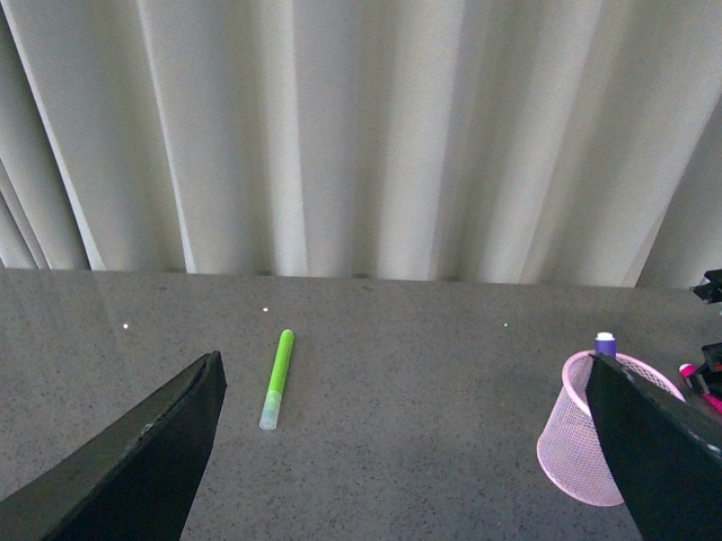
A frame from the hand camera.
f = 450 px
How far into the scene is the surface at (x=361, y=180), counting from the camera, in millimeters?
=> Roughly 600 millimeters.
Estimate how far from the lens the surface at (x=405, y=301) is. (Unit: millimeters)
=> I'd say 611 millimeters.
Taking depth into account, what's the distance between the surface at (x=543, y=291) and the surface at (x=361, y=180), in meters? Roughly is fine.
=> Straight line: 0.31 meters.
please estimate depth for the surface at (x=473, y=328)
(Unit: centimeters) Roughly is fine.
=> Roughly 57 centimeters.
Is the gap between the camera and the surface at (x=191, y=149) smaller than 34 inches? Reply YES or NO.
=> YES.
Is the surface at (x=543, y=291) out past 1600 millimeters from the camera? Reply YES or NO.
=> NO.
